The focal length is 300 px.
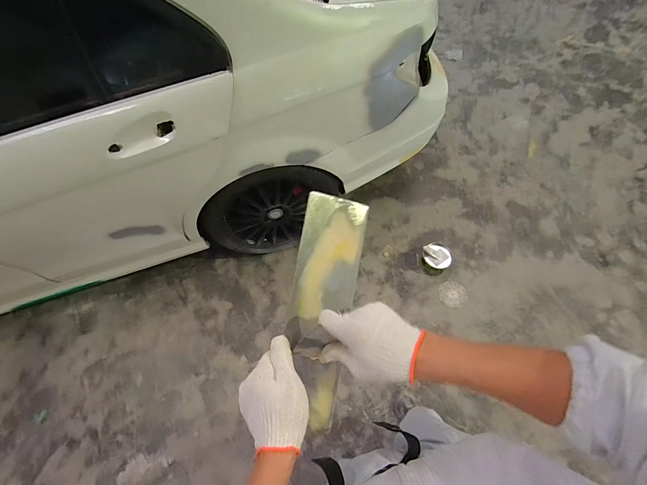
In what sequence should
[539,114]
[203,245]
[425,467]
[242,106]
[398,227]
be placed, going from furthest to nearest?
[539,114] → [398,227] → [203,245] → [242,106] → [425,467]

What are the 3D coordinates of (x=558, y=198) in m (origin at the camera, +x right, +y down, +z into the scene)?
(1.345, -0.250, 1.708)

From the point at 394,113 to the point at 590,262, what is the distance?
4.354ft

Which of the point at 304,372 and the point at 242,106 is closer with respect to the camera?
the point at 304,372

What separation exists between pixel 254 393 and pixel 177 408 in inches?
49.49

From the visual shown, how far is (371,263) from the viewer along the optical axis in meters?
1.62

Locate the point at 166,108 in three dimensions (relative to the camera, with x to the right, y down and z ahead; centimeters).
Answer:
(-47.5, -40.7, 90.6)

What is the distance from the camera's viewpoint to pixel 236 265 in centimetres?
164.3

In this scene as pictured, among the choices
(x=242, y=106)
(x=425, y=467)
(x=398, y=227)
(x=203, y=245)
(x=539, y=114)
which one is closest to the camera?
(x=425, y=467)

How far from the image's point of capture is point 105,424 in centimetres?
131.7

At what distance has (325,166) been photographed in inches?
49.63

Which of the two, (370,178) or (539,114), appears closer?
(370,178)

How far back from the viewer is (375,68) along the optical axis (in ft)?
3.48

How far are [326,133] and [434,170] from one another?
97.8 cm

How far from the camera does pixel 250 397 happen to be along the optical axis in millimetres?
366

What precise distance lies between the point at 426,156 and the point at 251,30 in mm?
1200

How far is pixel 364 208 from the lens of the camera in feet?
1.53

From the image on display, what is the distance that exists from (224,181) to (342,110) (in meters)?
0.52

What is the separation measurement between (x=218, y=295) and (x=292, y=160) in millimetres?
851

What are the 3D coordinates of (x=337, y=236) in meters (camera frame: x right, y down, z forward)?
(0.021, -0.009, 0.451)

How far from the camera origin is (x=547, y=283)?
1.52m

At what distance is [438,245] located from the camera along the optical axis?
1.55 meters
